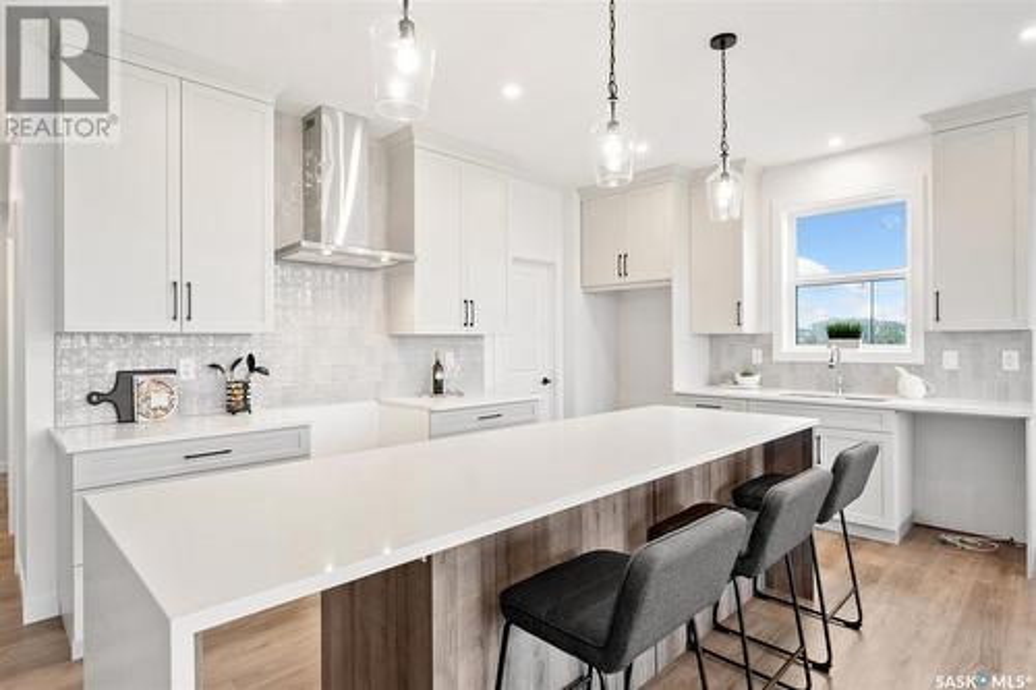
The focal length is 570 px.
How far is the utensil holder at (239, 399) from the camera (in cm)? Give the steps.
Endpoints: (237, 379), (237, 414)
True size ≈ 19.4 cm
Size in pixels = 414 - 379 = 35 px
Depth = focal length × true size / size in pixels = 570 × 19.4 / 35 = 315.9 cm
